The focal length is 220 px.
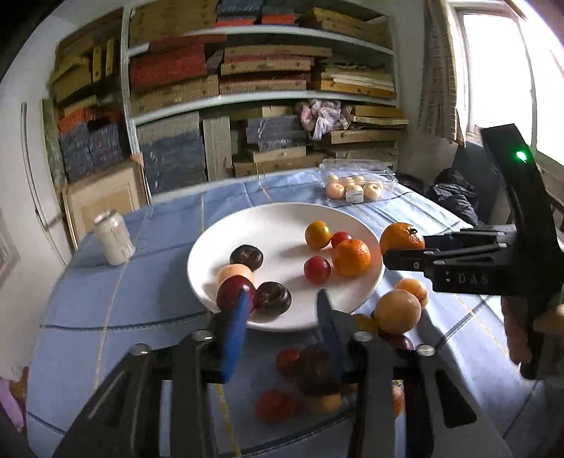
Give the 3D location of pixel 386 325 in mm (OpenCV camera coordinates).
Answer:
(86, 72, 157)

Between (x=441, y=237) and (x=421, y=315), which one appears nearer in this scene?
(x=441, y=237)

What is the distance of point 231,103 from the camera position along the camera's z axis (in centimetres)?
112.8

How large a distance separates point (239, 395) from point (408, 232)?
21.1 centimetres

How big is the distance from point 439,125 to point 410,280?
1472 millimetres

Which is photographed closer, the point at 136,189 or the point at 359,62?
the point at 136,189

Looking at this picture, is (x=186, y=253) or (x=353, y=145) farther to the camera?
(x=353, y=145)

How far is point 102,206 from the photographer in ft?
3.070

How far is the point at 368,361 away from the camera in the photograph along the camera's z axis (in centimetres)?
5.9

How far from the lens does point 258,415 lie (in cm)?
13.5

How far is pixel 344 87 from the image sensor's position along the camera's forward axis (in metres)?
1.101

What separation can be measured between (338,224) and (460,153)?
4.262ft

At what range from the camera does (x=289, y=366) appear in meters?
0.160

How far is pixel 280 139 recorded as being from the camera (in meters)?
1.246

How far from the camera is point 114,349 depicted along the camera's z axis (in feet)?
0.579

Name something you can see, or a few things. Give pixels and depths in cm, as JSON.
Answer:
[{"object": "white can", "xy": [113, 237], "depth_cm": 28.8}, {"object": "white plate", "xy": [268, 226], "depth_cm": 36.8}, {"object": "orange", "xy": [351, 256], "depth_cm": 24.0}, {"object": "pale round fruit", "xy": [397, 311], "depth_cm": 15.7}]

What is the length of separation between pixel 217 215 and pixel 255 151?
0.946m

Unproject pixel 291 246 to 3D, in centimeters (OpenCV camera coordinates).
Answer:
(1.2, 1.0, 32.7)
